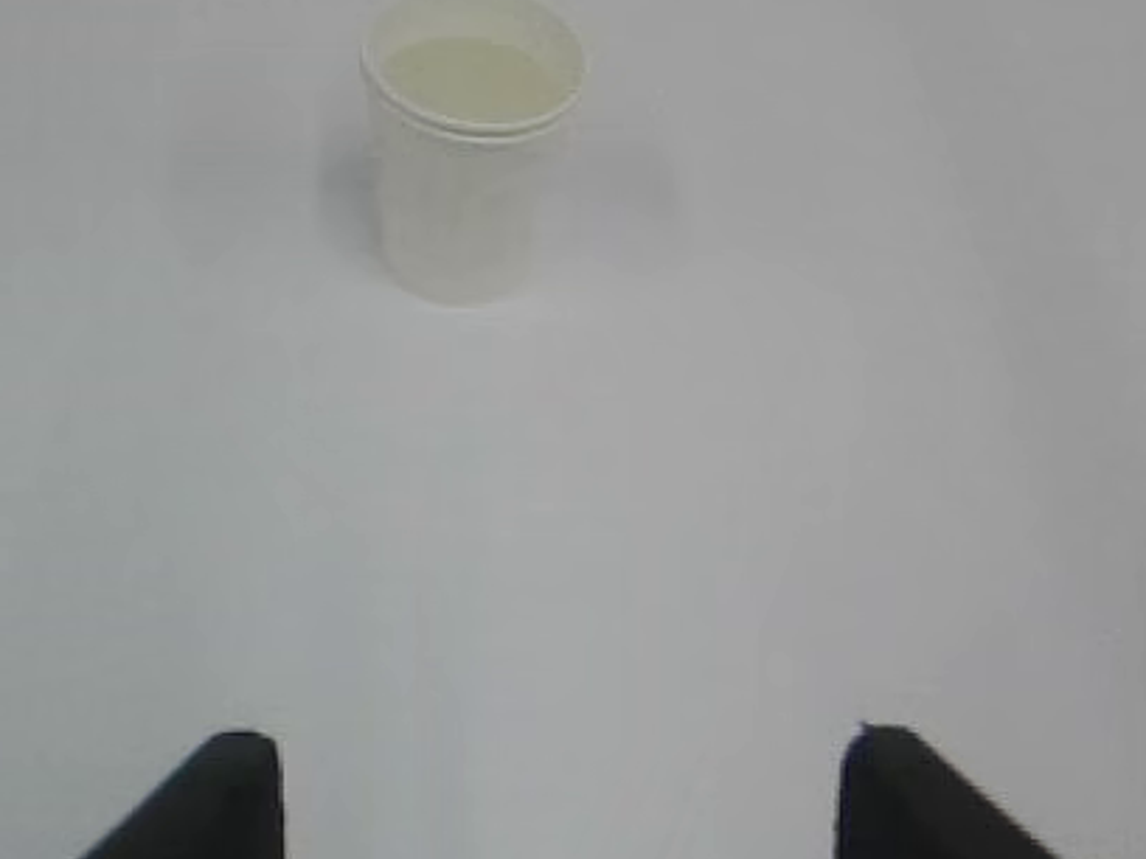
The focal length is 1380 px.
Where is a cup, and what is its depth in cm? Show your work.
Position in the image: (470, 65)
Edge pixels: (374, 144), (554, 144)
Size in pixels = 554 - 374 = 180 px
Real size ≈ 5.7 cm
Distance = focal length * real size / size in pixels = 1380 * 5.7 / 180 = 43.7 cm
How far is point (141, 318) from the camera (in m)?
0.46
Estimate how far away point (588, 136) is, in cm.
54.0
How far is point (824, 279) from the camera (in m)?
0.51
